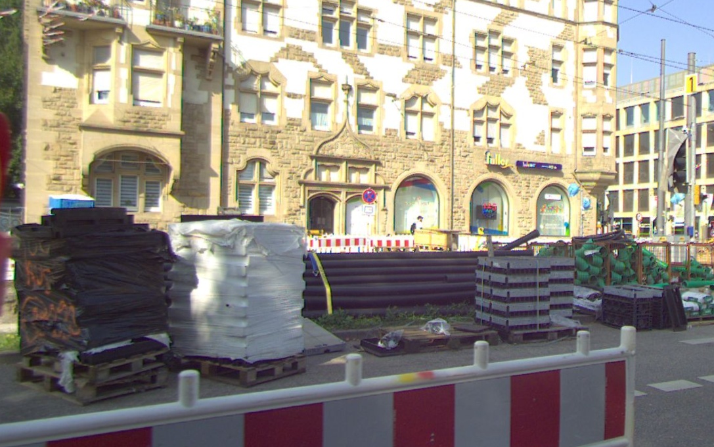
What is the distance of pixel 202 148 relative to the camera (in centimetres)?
2705

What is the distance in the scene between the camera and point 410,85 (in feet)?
102

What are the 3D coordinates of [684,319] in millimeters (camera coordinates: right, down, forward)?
(4785, 1359, 8915)

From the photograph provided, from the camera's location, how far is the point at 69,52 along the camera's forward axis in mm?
25250

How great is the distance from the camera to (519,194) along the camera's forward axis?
3354cm

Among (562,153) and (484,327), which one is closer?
(484,327)

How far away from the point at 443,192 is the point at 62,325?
27.2m

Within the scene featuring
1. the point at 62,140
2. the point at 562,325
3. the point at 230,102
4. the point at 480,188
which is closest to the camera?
the point at 562,325

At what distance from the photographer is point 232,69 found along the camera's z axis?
1093 inches

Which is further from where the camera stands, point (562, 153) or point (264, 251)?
point (562, 153)

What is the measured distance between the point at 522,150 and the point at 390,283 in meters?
26.8

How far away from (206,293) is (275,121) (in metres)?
23.1

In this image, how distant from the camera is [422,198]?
104 feet

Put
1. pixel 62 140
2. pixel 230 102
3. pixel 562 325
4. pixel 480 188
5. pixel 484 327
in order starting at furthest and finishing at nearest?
pixel 480 188, pixel 230 102, pixel 62 140, pixel 562 325, pixel 484 327

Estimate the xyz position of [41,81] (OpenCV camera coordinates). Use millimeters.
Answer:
(-11077, -4832, 24885)

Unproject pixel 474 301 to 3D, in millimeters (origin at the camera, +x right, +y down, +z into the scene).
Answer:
(1512, 962, 8179)

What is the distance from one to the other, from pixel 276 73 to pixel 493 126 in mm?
11473

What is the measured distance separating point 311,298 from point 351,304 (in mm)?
543

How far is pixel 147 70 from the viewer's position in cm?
2549

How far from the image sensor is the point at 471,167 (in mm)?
32306

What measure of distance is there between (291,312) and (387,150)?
80.8 ft

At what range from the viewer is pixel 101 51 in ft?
82.8

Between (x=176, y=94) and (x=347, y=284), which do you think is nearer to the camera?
(x=347, y=284)
